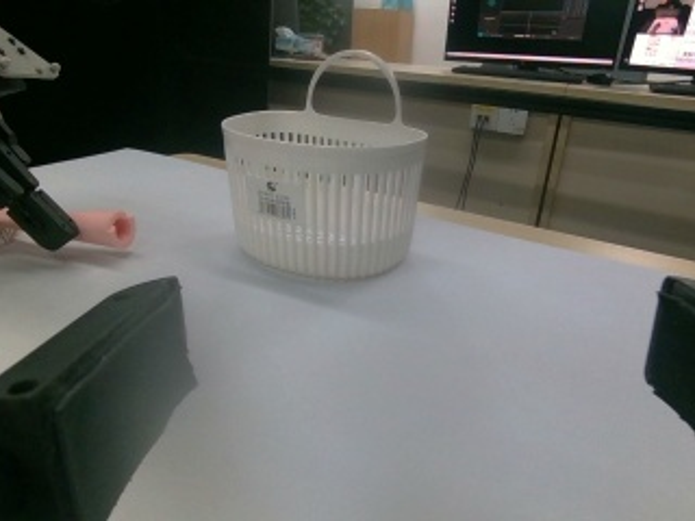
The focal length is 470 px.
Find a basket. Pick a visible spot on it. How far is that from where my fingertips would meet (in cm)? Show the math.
Where the fingertips would meet: at (410, 287), depth ≈ 11.2 cm
Basket: at (326, 192), depth ≈ 31.5 cm
Forward = object depth - fingertip depth = 31.5 - 11.2 = 20.3 cm
Right of the fingertips ≈ -3.9 cm
Down from the fingertips ≈ -5.1 cm
Straight-line distance = √(forward² + right² + down²) = √(20.3² + (-3.9)² + (-5.1)²) = 21.3 cm
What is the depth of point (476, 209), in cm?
159.2
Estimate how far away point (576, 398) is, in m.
0.248
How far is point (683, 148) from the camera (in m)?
1.288
